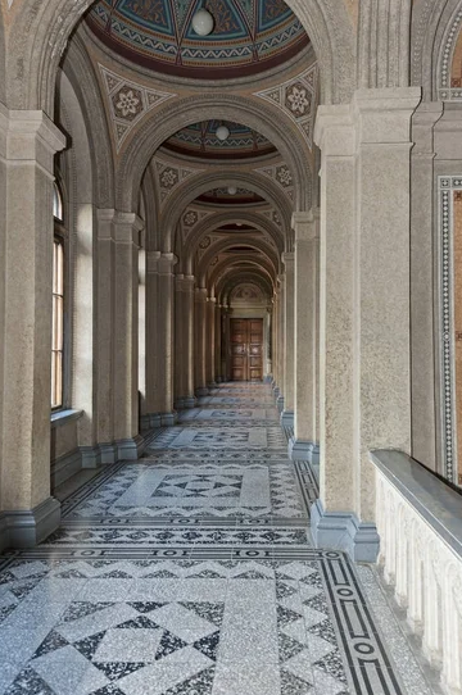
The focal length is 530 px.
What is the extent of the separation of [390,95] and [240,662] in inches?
162

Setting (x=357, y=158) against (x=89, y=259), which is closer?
(x=357, y=158)

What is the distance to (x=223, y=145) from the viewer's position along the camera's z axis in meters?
11.6

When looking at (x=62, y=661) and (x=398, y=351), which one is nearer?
(x=62, y=661)

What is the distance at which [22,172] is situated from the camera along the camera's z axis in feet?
15.0

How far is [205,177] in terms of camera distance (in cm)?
1193

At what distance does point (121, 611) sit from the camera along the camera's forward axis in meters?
3.44

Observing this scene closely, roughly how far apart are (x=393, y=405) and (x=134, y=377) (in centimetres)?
499

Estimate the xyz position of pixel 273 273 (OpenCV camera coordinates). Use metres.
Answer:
(1.84, -3.15, 22.66)

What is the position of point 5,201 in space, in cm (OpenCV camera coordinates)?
(-193, -125, 457)

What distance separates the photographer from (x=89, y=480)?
693 cm

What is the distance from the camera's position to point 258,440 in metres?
10.1

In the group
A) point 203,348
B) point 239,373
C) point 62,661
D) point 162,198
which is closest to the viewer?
point 62,661

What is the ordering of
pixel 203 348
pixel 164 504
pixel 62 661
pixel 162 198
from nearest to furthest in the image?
pixel 62 661 < pixel 164 504 < pixel 162 198 < pixel 203 348

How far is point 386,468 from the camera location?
3555mm

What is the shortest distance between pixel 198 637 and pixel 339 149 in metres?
3.79

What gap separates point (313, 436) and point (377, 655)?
513cm

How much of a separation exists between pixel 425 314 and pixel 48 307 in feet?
11.1

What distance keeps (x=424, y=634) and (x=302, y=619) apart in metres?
0.77

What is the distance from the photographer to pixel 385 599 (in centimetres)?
352

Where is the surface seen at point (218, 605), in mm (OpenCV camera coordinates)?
(-79, 1682, 3498)

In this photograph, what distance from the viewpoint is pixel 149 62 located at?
26.3 ft

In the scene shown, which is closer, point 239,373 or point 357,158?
point 357,158
